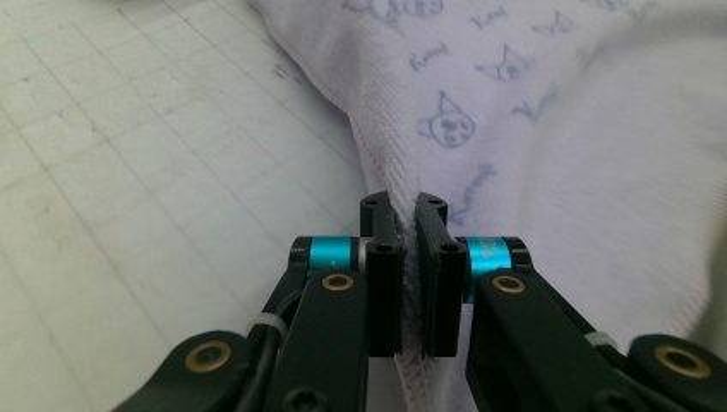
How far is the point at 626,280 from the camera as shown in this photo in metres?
0.125

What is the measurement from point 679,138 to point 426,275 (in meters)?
0.162

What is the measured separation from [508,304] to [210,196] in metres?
0.098

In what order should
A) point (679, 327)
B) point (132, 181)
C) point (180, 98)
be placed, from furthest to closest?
point (180, 98), point (132, 181), point (679, 327)

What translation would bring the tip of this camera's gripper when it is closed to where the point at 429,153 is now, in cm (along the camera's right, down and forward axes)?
(1.3, -2.5, 1.9)

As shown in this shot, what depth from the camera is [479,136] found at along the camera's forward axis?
143 millimetres

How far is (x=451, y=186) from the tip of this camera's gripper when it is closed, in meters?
0.026

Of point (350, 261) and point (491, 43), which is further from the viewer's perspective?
point (491, 43)

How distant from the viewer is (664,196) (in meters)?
0.140

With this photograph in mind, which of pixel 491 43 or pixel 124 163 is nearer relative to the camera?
pixel 124 163

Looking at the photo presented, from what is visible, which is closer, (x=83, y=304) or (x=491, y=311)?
(x=491, y=311)

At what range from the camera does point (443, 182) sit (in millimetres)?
125

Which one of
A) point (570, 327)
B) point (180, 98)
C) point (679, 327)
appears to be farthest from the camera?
point (180, 98)

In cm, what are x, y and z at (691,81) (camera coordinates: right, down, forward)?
(17.2, -6.4, 19.3)

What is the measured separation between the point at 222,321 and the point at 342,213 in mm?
49

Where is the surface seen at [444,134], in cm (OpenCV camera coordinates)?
(3.1, -2.6, 13.9)

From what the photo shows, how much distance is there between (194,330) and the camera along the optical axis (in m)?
0.101

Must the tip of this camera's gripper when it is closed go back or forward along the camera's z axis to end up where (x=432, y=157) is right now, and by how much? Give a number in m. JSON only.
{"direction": "forward", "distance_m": 0.018}

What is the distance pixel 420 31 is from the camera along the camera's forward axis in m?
0.169

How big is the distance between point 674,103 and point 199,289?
0.743ft

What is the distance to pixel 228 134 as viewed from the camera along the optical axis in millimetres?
139

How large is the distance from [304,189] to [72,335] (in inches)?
2.99

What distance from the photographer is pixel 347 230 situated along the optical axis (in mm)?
123

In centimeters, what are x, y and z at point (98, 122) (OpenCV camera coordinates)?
(-9.6, -3.0, 13.5)

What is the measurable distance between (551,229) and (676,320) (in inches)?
1.62

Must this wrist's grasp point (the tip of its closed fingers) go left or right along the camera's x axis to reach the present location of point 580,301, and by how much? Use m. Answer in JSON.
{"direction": "right", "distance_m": 0.051}

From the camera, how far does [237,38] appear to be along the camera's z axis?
17.0cm
